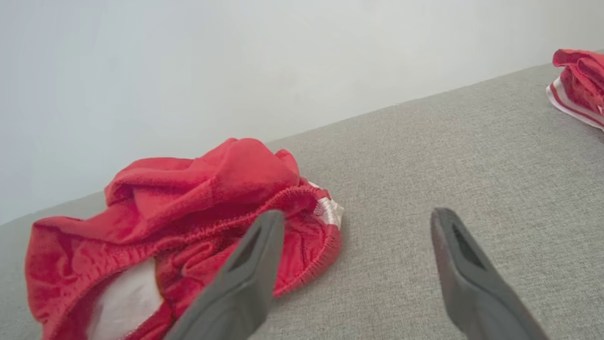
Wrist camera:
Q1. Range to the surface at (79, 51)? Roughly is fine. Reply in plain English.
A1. That's 67 cm.

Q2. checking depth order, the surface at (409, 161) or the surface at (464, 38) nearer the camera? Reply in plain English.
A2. The surface at (409, 161) sits closer.

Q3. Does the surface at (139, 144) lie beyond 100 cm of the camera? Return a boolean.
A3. false

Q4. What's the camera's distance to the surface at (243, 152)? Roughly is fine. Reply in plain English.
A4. It's roughly 24 cm from the lens.

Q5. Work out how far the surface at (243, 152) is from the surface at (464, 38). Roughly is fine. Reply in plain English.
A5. approx 48 cm

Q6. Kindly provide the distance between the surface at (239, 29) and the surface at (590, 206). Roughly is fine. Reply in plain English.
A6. Approximately 55 cm.

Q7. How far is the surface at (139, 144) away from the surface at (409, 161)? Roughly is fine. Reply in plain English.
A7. approx 57 cm

